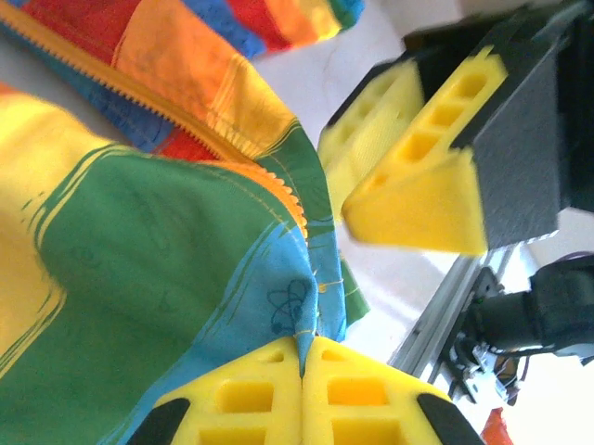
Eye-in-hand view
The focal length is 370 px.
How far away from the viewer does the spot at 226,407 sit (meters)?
0.071
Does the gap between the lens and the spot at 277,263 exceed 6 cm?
yes
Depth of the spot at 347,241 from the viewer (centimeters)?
34.5
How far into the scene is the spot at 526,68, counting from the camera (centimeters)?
9.4
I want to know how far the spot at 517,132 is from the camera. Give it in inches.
3.8
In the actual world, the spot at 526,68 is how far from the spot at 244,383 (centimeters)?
10.3
